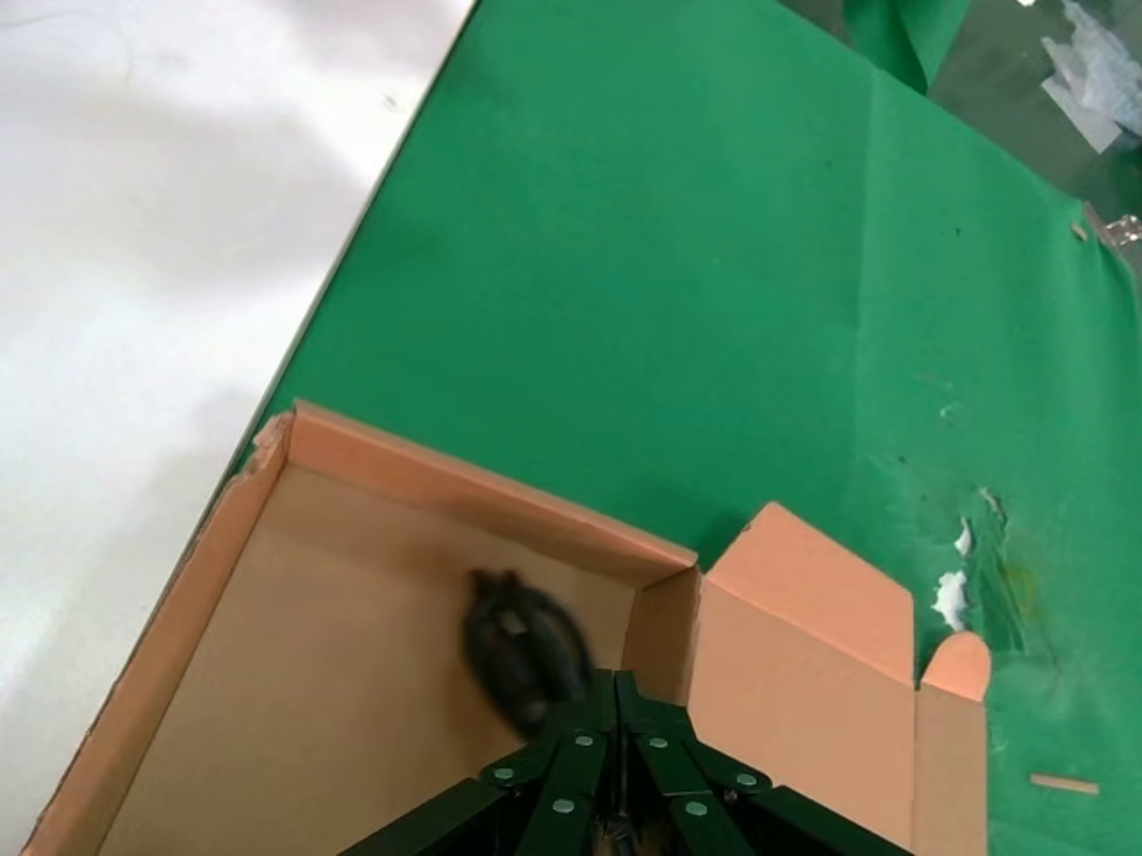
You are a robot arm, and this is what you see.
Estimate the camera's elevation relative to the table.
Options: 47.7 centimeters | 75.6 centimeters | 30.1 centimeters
30.1 centimeters
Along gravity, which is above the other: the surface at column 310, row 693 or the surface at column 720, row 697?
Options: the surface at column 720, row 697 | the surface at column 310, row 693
the surface at column 720, row 697
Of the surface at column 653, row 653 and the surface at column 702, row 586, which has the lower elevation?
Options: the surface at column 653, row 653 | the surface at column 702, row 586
the surface at column 653, row 653
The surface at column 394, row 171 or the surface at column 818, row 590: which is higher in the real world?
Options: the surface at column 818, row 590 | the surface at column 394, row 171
the surface at column 818, row 590
